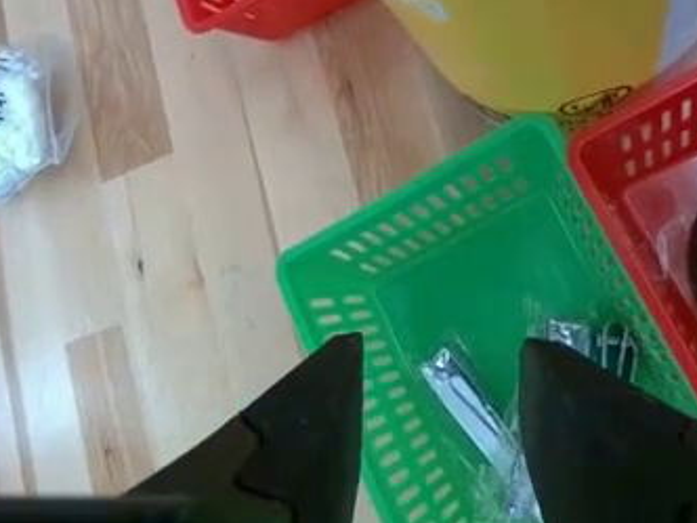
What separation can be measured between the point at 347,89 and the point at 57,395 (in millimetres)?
218

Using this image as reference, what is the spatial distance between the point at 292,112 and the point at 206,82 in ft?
0.169

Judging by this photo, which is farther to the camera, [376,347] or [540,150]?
[376,347]

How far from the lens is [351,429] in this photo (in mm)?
90

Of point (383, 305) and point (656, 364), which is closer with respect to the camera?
point (656, 364)

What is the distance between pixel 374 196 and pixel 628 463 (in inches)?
9.46

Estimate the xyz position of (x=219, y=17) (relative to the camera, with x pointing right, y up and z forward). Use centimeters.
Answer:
(-5.2, 9.7, 27.2)

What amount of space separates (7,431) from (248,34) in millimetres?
247

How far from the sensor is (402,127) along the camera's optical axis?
30.0 centimetres

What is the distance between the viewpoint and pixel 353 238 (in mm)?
252

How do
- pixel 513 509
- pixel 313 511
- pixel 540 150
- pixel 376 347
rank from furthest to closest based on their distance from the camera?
pixel 376 347
pixel 513 509
pixel 540 150
pixel 313 511

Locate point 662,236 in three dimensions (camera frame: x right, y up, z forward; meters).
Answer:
(0.119, 0.010, 0.253)

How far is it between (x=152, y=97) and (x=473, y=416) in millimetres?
225

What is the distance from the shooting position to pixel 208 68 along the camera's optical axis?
34.0 cm

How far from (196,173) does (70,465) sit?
16.3 cm

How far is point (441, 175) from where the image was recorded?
0.765ft

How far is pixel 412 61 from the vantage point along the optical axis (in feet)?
0.984

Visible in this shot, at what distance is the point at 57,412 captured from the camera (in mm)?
362

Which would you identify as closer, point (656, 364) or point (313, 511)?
point (313, 511)

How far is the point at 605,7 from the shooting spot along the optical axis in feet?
0.484

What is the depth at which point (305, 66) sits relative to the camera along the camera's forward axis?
1.049 feet

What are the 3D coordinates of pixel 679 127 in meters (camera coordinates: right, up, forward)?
(0.115, 0.047, 0.230)

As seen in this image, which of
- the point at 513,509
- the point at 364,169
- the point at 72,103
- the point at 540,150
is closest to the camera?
the point at 540,150
